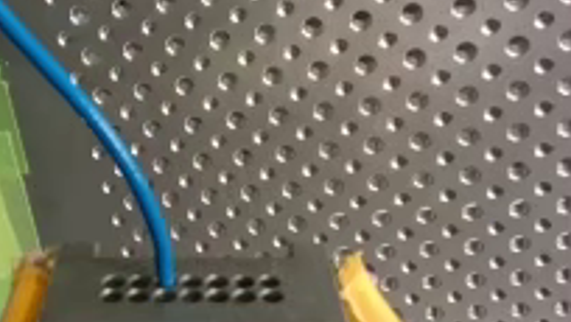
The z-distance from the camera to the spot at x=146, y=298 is 11.5 cm.
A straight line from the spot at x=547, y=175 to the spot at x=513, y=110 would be 3.7 cm long.
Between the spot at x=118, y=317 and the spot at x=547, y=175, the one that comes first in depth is the spot at x=118, y=317.
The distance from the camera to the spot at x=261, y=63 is 37.2 cm.
